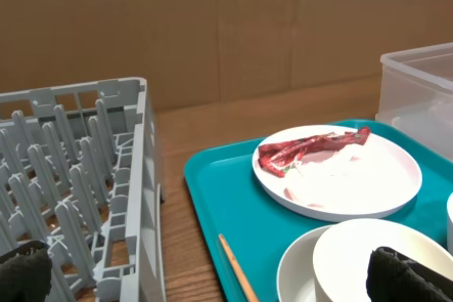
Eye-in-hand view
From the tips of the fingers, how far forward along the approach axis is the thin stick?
0.109 m
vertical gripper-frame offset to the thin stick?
down: 0.156 m
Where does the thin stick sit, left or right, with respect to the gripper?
right
